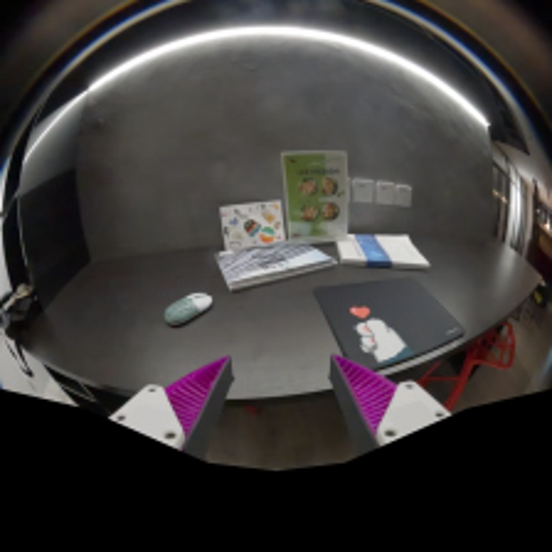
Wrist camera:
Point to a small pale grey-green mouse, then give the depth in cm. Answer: (188, 309), 40 cm
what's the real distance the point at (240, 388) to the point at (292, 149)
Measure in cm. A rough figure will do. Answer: 70 cm.
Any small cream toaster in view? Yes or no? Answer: No.
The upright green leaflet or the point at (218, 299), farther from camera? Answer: The upright green leaflet.
